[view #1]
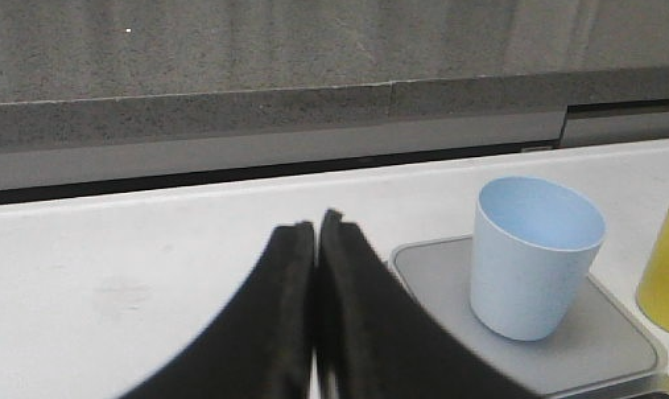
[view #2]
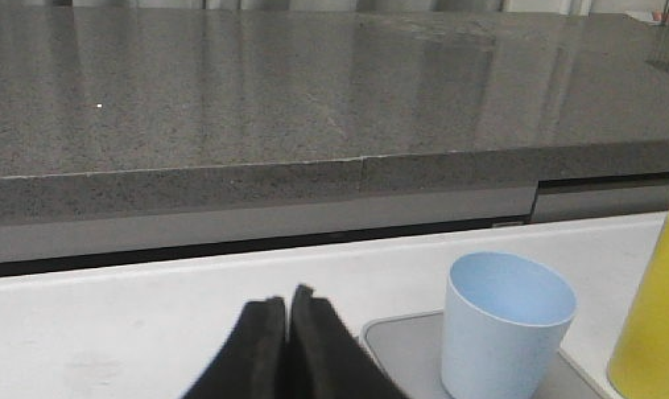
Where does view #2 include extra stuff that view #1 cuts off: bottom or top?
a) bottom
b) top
b
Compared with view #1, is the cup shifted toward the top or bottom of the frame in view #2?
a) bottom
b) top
a
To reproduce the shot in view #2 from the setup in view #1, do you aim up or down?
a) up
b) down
a
